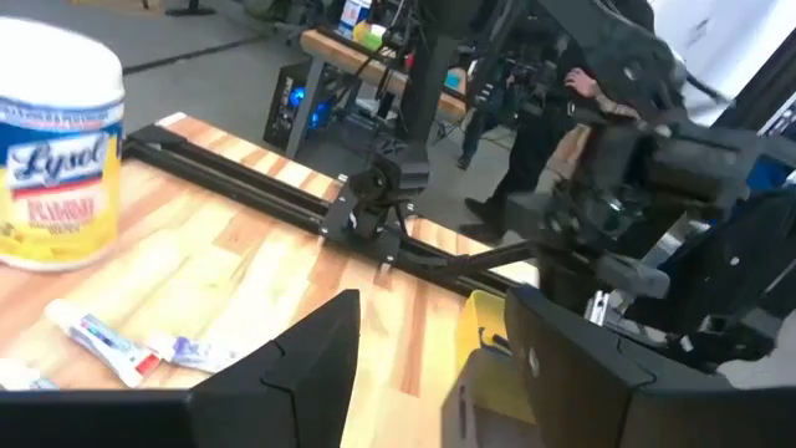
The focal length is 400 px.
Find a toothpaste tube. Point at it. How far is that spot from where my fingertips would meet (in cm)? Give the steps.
Where the fingertips would meet: at (438, 298), depth ≈ 11.0 cm
Toothpaste tube: at (131, 360), depth ≈ 35.5 cm
Forward = object depth - fingertip depth = 35.5 - 11.0 = 24.5 cm
Right of the fingertips ≈ -25.0 cm
Down from the fingertips ≈ 9.9 cm
Straight-line distance = √(forward² + right² + down²) = √(24.5² + (-25.0)² + 9.9²) = 36.4 cm
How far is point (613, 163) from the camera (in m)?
0.357
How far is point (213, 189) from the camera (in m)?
0.612
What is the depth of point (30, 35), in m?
0.331
